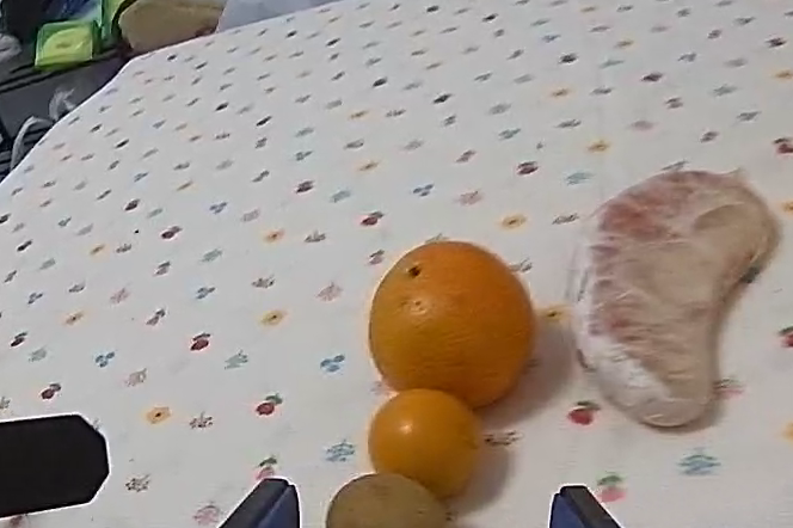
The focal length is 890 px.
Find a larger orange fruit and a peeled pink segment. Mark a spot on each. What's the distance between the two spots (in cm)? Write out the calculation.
Larger orange fruit: pixel (453, 320), depth ≈ 20.8 cm
Peeled pink segment: pixel (665, 256), depth ≈ 22.6 cm
Difference across the image ≈ 5.8 cm
Depth difference = 22.6 - 20.8 = 1.8 cm
Total distance = √(difference across the image² + depth difference²) = √(5.8² + 1.8²) = 6.1 cm
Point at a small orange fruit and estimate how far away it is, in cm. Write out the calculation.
Pixel: (426, 439)
Edge pixels: (373, 416), (475, 460)
Apparent span = √((475 - 373)² + (460 - 416)²) = 111 px
True span ≈ 2.5 cm
Depth = focal length · true span / apparent span = 890 · 2.5 / 111 = 20.0 cm
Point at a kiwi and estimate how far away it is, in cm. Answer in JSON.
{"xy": [386, 525], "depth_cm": 17.2}
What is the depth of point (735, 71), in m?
0.326
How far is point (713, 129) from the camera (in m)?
0.296
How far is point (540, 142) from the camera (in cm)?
32.2
